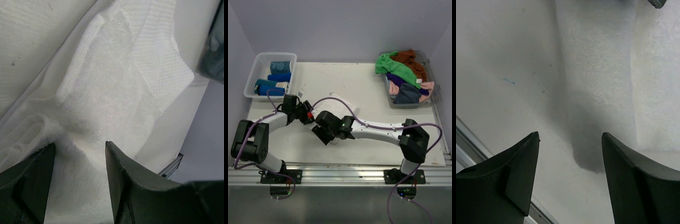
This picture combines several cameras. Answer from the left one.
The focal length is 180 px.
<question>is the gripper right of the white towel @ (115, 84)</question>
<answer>no</answer>
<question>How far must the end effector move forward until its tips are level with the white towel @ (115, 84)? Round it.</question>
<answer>approximately 0.07 meters</answer>
